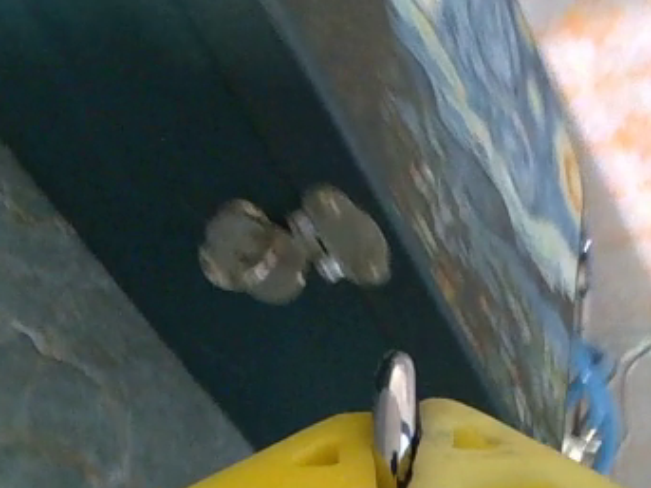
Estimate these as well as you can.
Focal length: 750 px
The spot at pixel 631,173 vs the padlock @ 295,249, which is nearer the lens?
The padlock @ 295,249
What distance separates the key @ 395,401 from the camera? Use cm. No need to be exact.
8 centimetres
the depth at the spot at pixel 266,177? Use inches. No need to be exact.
5 inches
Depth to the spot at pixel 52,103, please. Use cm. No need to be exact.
14 centimetres
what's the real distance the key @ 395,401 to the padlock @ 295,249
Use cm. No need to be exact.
6 centimetres
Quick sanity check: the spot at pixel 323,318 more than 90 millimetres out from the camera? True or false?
True
